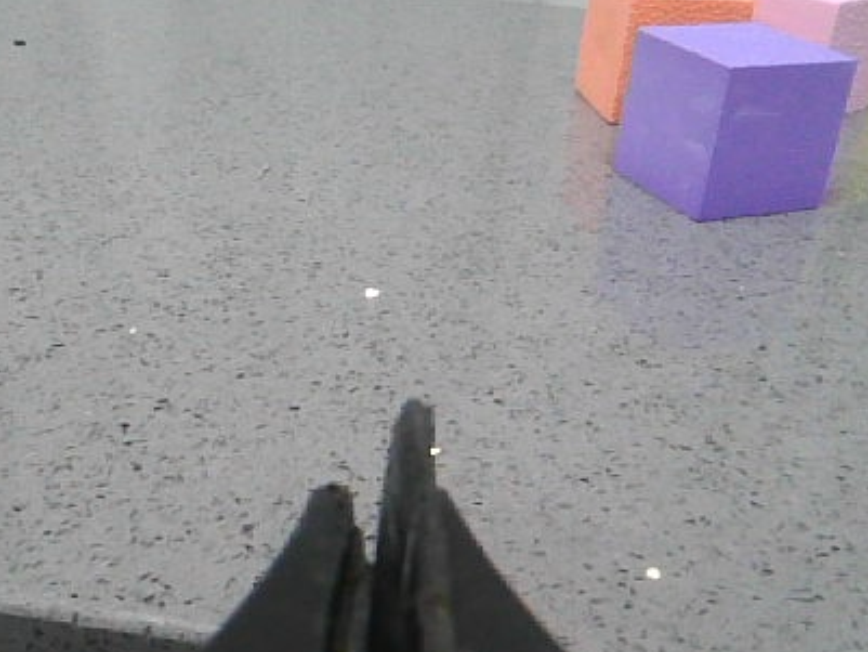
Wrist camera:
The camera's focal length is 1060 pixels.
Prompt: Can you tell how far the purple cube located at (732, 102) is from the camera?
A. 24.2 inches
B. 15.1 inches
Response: B.

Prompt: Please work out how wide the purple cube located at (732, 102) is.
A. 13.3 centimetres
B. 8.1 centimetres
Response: B.

